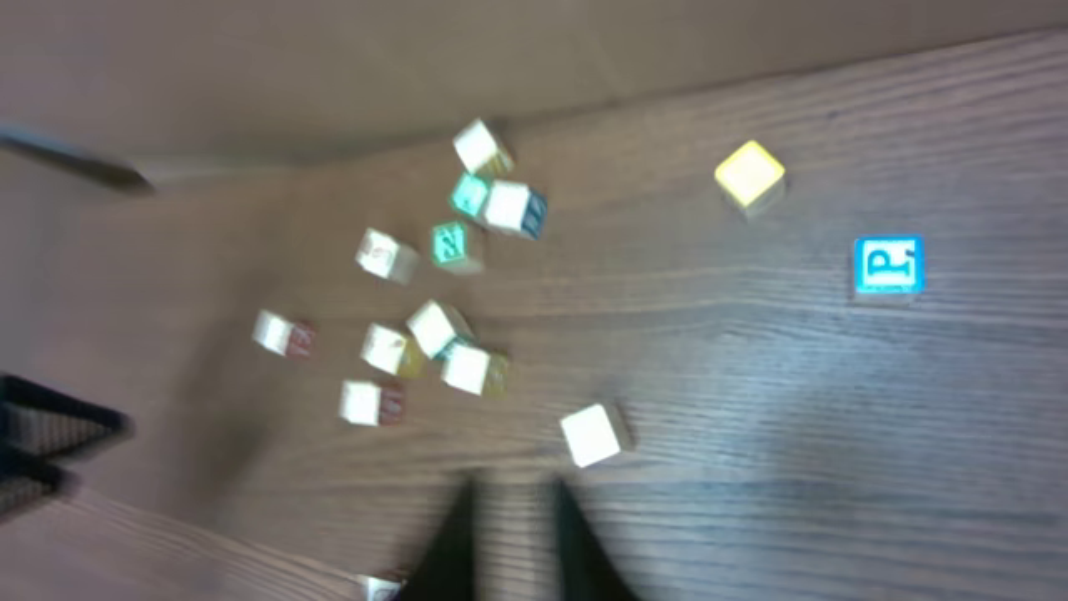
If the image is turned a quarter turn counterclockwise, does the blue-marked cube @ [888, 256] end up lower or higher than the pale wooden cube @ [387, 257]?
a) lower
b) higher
b)
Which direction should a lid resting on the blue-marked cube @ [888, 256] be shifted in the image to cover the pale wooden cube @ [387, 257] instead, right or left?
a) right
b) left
b)
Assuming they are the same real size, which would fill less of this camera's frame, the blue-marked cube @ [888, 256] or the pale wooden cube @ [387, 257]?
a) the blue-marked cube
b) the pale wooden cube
b)
